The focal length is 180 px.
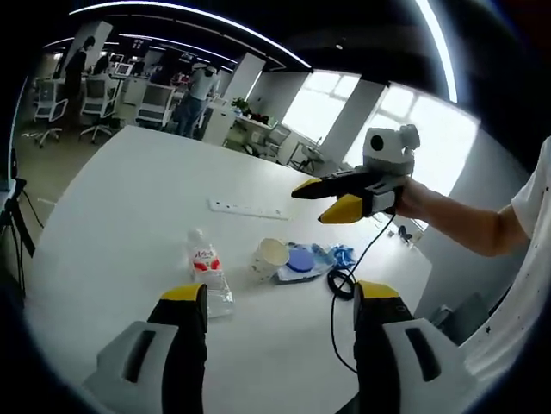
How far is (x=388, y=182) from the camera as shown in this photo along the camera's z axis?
0.202m

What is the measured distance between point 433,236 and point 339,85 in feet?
11.169

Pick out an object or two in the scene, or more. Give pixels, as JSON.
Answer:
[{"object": "table", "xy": [112, 198]}]

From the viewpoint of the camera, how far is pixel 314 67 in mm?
3645

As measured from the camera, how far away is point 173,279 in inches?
10.30

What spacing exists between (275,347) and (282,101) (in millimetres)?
5466

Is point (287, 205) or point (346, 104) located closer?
point (287, 205)

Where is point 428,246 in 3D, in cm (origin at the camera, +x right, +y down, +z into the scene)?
(182.0, 50.1, 163.4)

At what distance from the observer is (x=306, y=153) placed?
3.139 meters

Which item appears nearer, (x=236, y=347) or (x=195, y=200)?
(x=236, y=347)

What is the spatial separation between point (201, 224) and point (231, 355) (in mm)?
306

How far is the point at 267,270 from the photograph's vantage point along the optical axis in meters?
0.331

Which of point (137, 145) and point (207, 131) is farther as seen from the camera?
point (207, 131)

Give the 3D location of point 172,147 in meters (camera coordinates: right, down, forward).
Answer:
(-0.472, -0.251, 0.666)

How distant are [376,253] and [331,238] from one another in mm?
323

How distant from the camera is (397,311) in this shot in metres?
0.064

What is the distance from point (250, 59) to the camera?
168.42 inches

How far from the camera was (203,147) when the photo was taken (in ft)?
2.756
